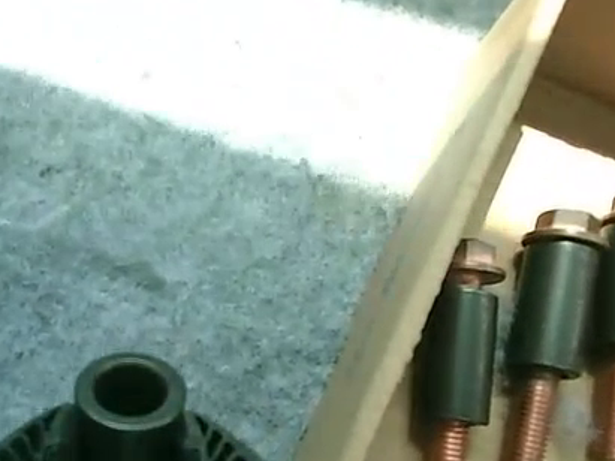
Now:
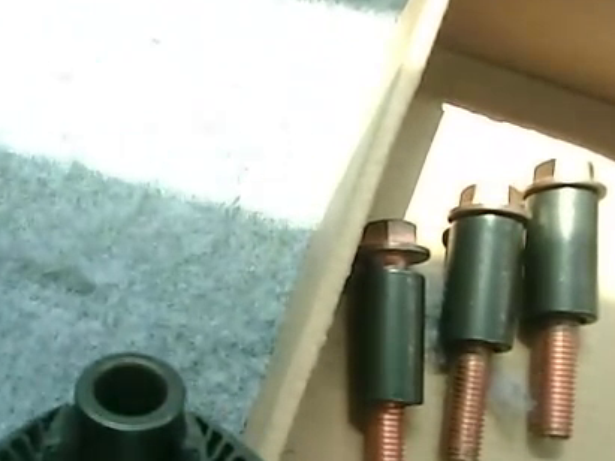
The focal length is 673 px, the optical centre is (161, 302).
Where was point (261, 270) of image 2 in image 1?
[328, 279]
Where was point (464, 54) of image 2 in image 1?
[543, 76]
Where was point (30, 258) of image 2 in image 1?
[103, 250]
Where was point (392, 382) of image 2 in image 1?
[460, 401]
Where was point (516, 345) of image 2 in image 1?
[584, 373]
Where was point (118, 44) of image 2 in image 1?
[200, 43]
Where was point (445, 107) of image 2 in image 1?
[524, 129]
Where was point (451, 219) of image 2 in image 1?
[525, 242]
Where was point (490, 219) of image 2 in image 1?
[567, 245]
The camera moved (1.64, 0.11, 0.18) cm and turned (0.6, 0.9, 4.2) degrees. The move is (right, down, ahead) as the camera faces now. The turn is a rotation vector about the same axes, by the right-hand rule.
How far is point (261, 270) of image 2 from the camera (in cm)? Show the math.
Same point in image 1: (328, 279)
Lens distortion: small
Corrected for the turn = (328, 279) rotated by (-0.6, -0.9, -4.2) degrees = (315, 274)
Disparity in x = 315 − 261 = 54 px
Pixels from centre = 315 − 161 = 154 px
Depth = (focal length × move right − pixels from centre × move ahead) ÷ disparity = (673 × 1.64 − 154 × 0.18) ÷ 54 = (1103.72 − 27.72) ÷ 54 = 1076 ÷ 54 = 19.9 cm
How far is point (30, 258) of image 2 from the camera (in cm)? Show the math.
Same point in image 1: (103, 250)
Lens distortion: small
Corrected for the turn = (103, 250) rotated by (-0.6, -0.9, -4.2) degrees = (89, 262)
Disparity in x = 89 − 30 = 59 px
Pixels from centre = 89 − 161 = -72 px
Depth = (focal length × move right − pixels from centre × move ahead) ÷ disparity = (673 × 1.64 − (-72) × 0.18) ÷ 59 = (1103.72 − (-12.96)) ÷ 59 = 1116.68 ÷ 59 = 18.9 cm
